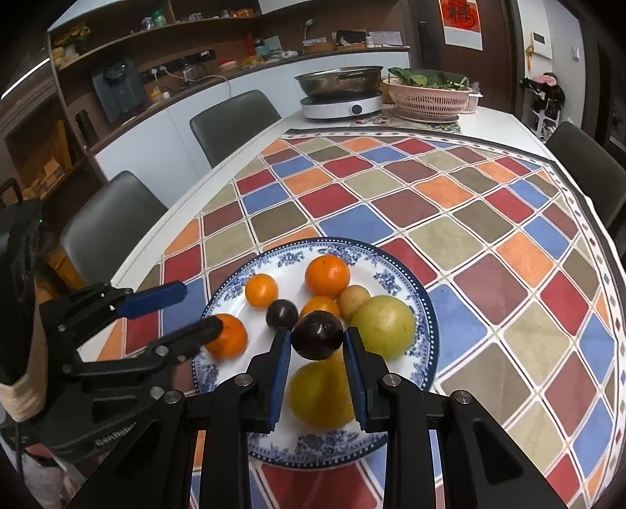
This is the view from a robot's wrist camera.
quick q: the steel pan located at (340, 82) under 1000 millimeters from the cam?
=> yes
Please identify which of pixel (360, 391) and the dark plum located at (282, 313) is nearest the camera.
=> Pixel (360, 391) sits closer.
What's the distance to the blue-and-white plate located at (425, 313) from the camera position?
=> Around 180 millimeters.
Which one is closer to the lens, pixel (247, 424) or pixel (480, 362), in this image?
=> Pretty sure it's pixel (247, 424).
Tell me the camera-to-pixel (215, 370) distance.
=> 187 millimeters from the camera.
